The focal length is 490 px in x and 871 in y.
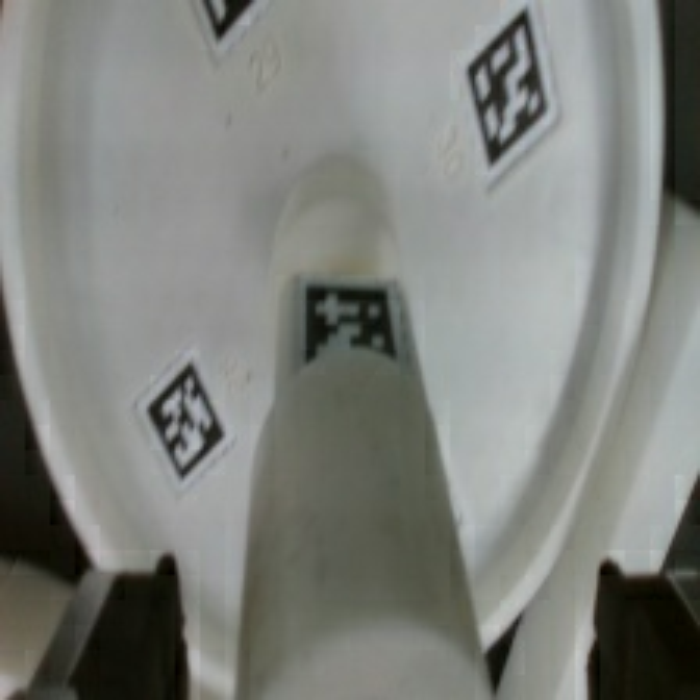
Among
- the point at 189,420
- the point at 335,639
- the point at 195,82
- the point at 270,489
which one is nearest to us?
the point at 335,639

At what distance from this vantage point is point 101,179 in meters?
0.156

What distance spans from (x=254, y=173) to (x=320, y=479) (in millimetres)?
88

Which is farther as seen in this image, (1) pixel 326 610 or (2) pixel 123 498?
(2) pixel 123 498

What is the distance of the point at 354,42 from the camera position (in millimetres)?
149

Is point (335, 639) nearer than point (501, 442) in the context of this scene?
Yes

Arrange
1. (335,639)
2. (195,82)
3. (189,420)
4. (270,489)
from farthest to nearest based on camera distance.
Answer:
1. (189,420)
2. (195,82)
3. (270,489)
4. (335,639)

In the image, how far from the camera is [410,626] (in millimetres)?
72

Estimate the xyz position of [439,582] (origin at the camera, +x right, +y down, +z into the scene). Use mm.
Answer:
(13, 21, 77)

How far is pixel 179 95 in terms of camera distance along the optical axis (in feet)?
0.495

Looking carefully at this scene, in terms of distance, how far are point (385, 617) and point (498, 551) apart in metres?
0.135

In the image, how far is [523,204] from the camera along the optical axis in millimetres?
164

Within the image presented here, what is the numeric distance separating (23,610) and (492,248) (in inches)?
7.28

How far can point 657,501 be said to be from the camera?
162mm

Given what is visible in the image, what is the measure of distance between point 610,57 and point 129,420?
17.2 cm

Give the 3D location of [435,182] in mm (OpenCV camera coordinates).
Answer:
(26, -30, 161)

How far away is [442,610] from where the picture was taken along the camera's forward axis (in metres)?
0.075

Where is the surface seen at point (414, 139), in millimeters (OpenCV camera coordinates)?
(19, -37, 157)

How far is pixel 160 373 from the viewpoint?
172 millimetres

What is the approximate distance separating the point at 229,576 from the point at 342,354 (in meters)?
0.114

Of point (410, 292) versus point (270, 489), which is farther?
point (410, 292)

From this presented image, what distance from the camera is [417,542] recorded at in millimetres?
80

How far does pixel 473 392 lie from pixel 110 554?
13.3 cm
